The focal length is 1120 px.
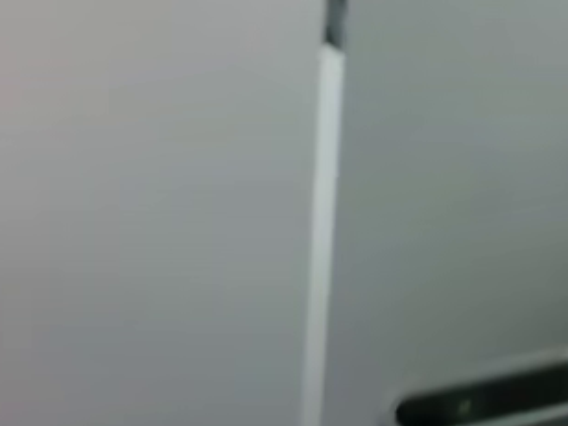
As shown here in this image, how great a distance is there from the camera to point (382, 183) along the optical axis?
154.3cm

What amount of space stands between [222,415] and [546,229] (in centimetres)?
72.5

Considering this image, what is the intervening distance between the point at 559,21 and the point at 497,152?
0.660ft

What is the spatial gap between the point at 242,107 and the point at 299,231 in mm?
116

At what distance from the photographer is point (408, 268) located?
152.2 centimetres

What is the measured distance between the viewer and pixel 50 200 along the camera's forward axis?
0.953m

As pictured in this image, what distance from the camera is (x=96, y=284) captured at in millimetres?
946

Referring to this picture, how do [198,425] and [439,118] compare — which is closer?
[198,425]

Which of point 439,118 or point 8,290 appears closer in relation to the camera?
point 8,290

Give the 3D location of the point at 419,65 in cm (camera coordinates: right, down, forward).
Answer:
(18.8, -20.4, 156.2)

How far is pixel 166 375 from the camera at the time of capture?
0.942m

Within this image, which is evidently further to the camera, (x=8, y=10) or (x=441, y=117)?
(x=441, y=117)

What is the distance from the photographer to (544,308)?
4.942 feet

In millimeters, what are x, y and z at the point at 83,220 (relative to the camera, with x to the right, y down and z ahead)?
(-167, 7, 951)

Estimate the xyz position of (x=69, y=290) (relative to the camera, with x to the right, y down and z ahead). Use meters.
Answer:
(-0.179, 0.065, 0.946)

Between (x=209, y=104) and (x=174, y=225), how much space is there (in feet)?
0.353

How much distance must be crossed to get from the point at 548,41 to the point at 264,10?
27.51 inches

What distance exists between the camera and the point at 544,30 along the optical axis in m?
1.554

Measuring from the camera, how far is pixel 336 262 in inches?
60.15

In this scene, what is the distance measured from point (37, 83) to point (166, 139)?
116 mm

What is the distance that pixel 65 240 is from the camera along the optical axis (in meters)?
0.950
